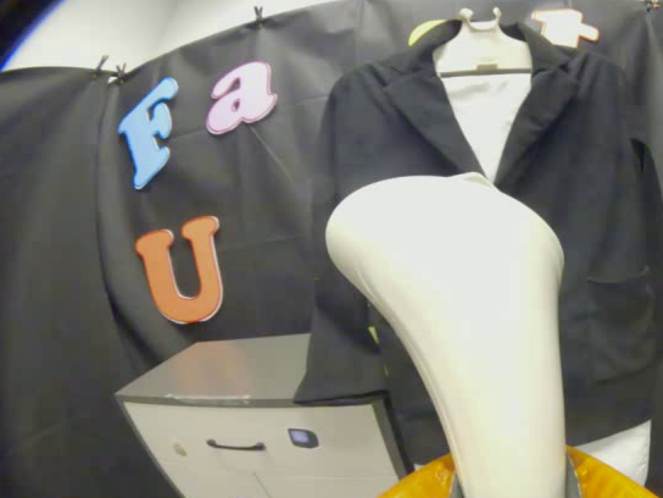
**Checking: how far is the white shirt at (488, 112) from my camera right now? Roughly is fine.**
~43 cm

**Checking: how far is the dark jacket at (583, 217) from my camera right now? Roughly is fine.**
~38 cm

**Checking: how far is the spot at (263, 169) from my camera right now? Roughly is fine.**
~97 cm

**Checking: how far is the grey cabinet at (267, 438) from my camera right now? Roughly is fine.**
~52 cm

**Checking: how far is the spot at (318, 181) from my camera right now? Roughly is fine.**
~54 cm

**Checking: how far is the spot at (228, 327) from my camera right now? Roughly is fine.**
~103 cm

